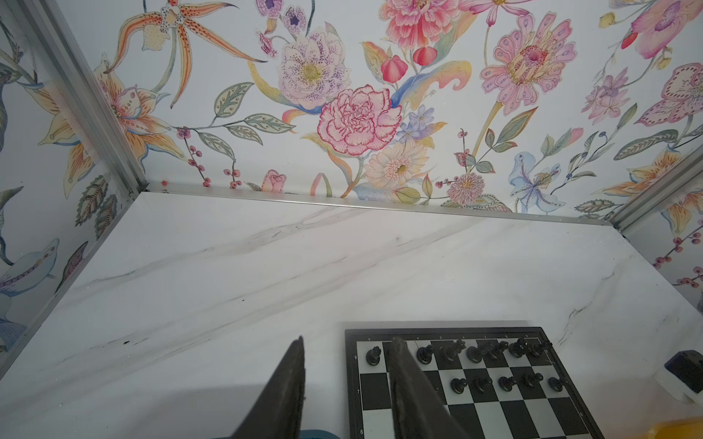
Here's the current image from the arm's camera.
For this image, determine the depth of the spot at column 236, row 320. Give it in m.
~0.351 m

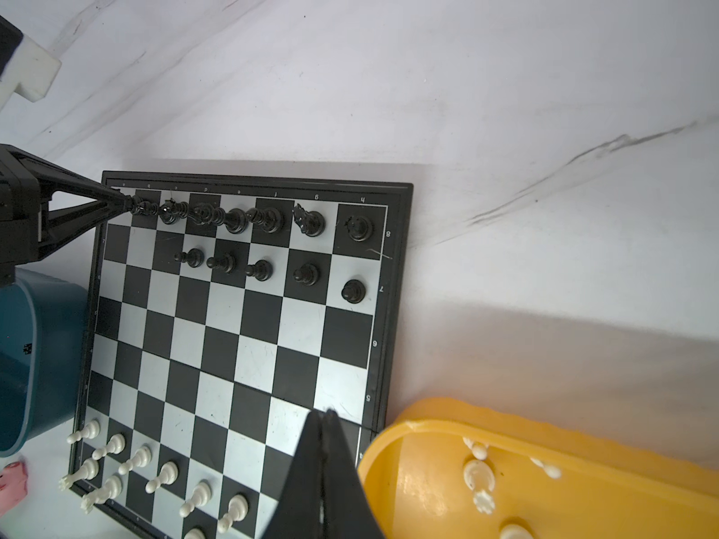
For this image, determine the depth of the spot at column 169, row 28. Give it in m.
~0.285 m

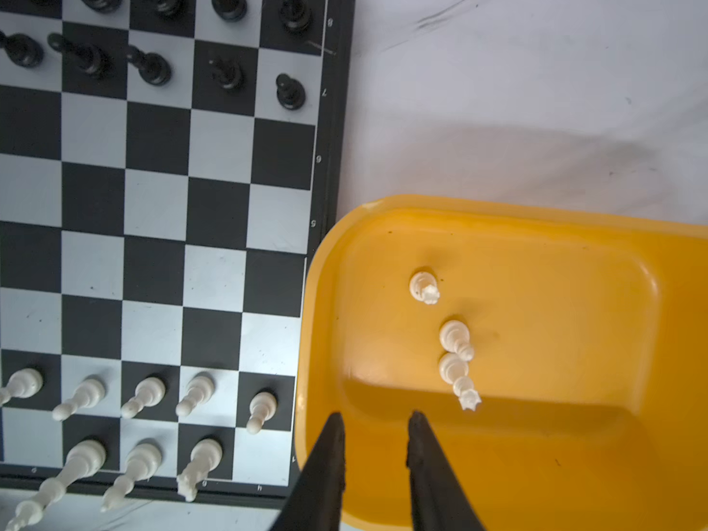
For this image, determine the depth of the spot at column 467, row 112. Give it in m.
~0.200 m

